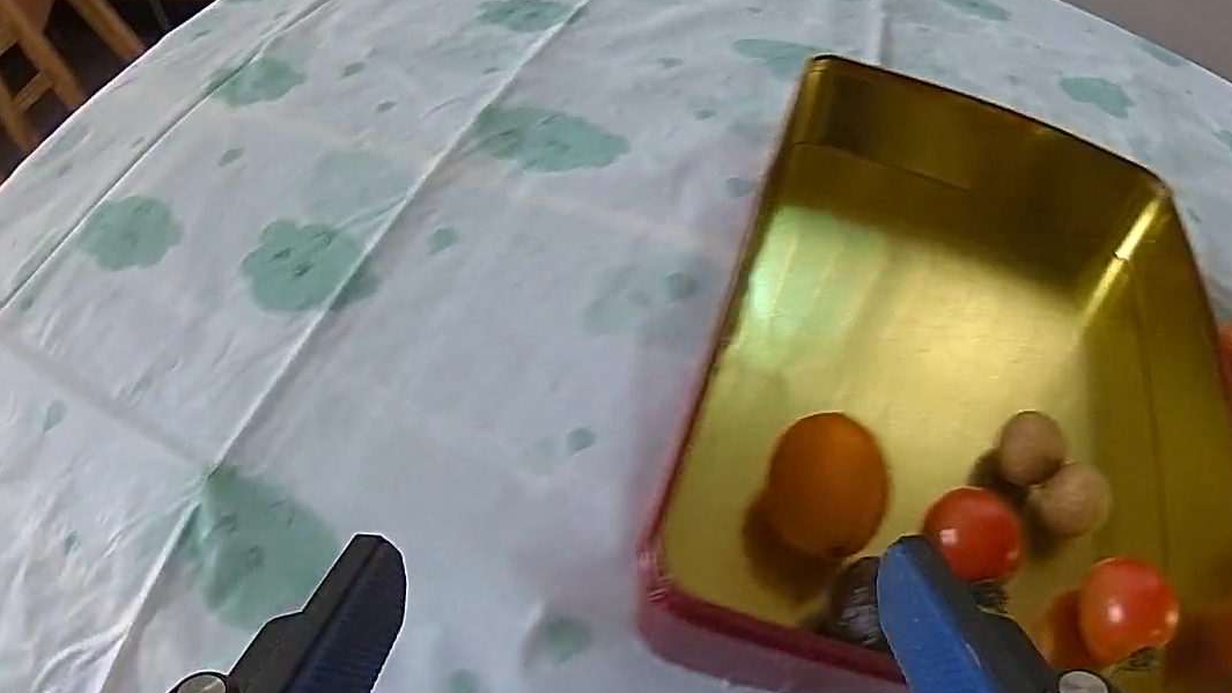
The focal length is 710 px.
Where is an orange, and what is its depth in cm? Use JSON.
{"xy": [830, 484], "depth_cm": 17.5}
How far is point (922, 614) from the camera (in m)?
0.094
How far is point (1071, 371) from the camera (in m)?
0.243
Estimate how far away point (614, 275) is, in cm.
25.6
